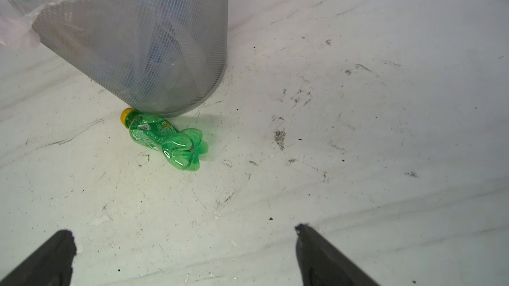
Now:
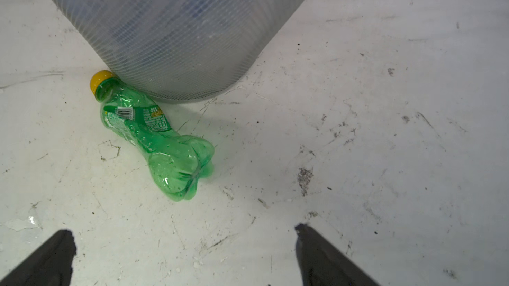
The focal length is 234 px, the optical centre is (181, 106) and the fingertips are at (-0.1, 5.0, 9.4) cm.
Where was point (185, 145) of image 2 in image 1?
[181, 134]
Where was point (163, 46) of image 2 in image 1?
[149, 81]
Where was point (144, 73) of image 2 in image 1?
[148, 100]
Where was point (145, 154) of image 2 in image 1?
[164, 151]
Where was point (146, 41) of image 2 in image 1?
[138, 81]
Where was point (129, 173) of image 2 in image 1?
[159, 169]
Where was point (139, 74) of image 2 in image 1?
[146, 102]
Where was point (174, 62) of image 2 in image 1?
[159, 87]
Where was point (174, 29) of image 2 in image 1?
[150, 70]
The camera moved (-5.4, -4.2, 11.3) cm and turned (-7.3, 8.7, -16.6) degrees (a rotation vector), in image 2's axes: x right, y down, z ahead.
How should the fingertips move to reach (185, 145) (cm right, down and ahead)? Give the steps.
Match in image 1: (181, 134)
Lens distortion: small
Corrected for the turn = (181, 134) rotated by (7.3, -8.7, 16.6) degrees = (142, 98)
Disparity in y = 98 − 145 = -47 px
Pixels from centre = 98 − 106 = -8 px
Depth = (focal length × move down − pixels from centre × move ahead) ÷ disparity = (234 × (-4.2) − (-8) × 11.3) ÷ (-47) = (-982.8 − (-90.4)) ÷ (-47) = -892.4 ÷ (-47) = 19.0 cm
Right of the camera ≈ 0.3 cm
Down from the camera ≈ 3.0 cm
From the fingertips = (right, down, depth) − fingertips = (0.3, 3.0, 19.0) − (-0.1, 5.0, 9.4) = (0.4, -2.0, 9.6) cm
Between the fingers? no
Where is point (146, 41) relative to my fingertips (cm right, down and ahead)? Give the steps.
Match in image 1: (138, 81)
Lens distortion: small
Corrected for the turn = (138, 81) rotated by (7.3, -8.7, 16.6) degrees = (113, 32)
Disparity in x = 113 − 146 = -33 px
Pixels from centre = 113 − 181 = -68 px
Depth = (focal length × move right − pixels from centre × move ahead) ÷ disparity = (234 × (-5.4) − (-68) × 11.3) ÷ (-33) = (-1263.6 − (-768.4)) ÷ (-33) = -495.2 ÷ (-33) = 15.0 cm
Right of the camera ≈ -2.2 cm
Down from the camera ≈ -3.9 cm
From the fingertips = (right, down, depth) − fingertips = (-2.2, -3.9, 15.0) − (-0.1, 5.0, 9.4) = (-2.1, -8.9, 5.6) cm
Between the fingers? no
